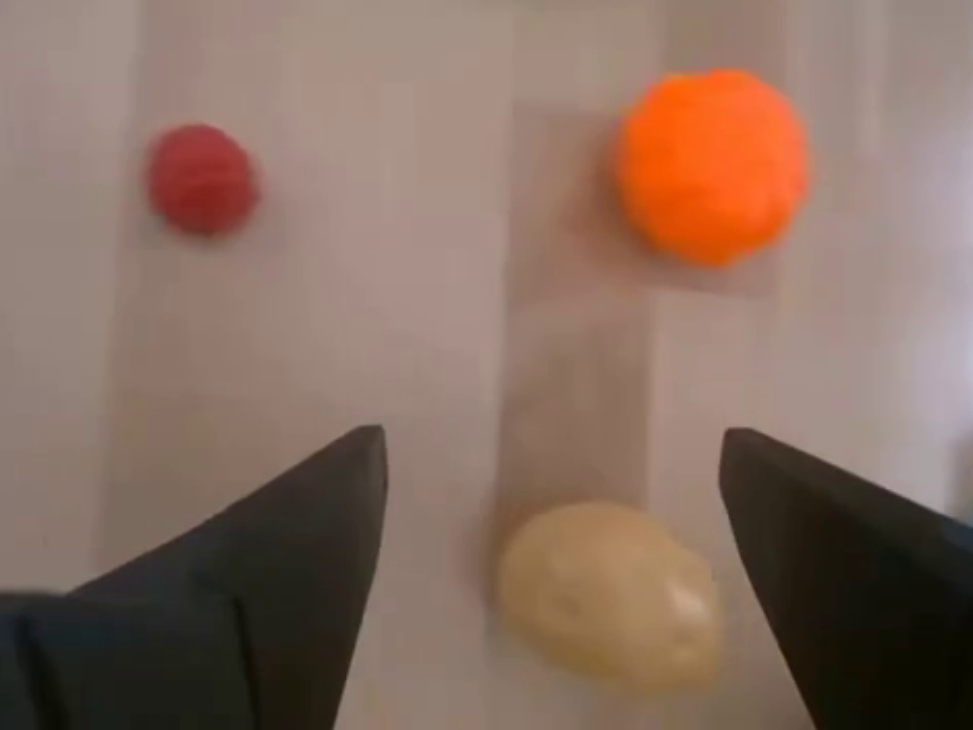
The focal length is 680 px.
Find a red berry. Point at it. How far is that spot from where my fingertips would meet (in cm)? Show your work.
Where the fingertips would meet: at (543, 464), depth ≈ 10.9 cm
Red berry: at (200, 179), depth ≈ 13.7 cm
Ahead = object depth − fingertip depth = 13.7 − 10.9 = 2.8 cm
Right of the fingertips ≈ -6.7 cm
Down from the fingertips ≈ -5.3 cm
Total distance = √(ahead² + right² + down²) = √(2.8² + (-6.7)² + (-5.3)²) = 9.0 cm
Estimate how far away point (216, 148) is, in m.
0.142
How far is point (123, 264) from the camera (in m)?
0.150
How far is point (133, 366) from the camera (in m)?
0.149
